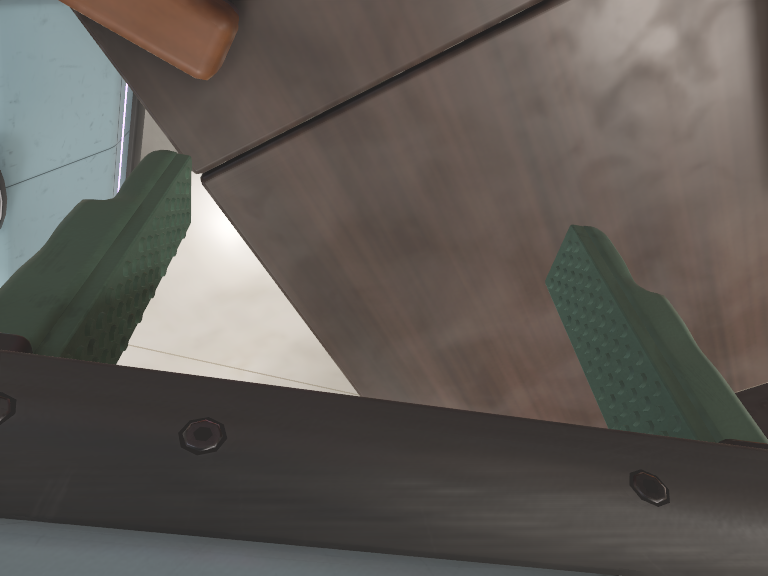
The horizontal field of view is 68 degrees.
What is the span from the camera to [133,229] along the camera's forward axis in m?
0.109

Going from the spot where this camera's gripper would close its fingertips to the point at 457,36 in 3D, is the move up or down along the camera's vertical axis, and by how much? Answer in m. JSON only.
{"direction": "up", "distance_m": 0.087}

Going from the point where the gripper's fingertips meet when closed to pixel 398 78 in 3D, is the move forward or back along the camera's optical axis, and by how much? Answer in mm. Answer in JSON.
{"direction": "forward", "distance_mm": 93}

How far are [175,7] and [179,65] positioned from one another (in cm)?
2.0

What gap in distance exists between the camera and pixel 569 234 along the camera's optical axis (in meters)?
0.152

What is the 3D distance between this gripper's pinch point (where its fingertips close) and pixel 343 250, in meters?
0.143

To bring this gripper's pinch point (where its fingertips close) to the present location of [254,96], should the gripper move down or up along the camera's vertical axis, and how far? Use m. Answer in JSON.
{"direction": "up", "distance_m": 0.066}

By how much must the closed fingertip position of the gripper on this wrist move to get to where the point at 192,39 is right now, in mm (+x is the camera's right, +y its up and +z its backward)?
(-68, 72, -50)

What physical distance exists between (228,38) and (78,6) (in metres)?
0.051

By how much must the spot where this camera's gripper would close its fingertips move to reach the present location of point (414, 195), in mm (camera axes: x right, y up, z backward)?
(15, 28, -124)

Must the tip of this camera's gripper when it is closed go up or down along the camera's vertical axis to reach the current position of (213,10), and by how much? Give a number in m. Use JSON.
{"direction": "up", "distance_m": 0.081}

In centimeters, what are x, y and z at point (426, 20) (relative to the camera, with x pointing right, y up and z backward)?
(1.7, 10.9, -23.0)

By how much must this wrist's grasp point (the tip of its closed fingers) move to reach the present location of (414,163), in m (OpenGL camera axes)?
(0.015, 0.041, -0.115)

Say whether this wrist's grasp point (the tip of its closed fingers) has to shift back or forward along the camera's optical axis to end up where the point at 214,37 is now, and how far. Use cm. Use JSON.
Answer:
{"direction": "forward", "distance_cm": 5.1}

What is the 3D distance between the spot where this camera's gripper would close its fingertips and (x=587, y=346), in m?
0.061

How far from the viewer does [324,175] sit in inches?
10.58

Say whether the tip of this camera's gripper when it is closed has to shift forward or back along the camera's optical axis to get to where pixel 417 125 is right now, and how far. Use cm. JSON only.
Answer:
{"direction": "forward", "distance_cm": 10.4}

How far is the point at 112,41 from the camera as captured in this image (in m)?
0.231

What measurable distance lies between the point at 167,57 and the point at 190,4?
2.1cm

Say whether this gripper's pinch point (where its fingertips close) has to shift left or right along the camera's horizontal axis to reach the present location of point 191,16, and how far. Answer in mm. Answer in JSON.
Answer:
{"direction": "left", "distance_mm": 67}
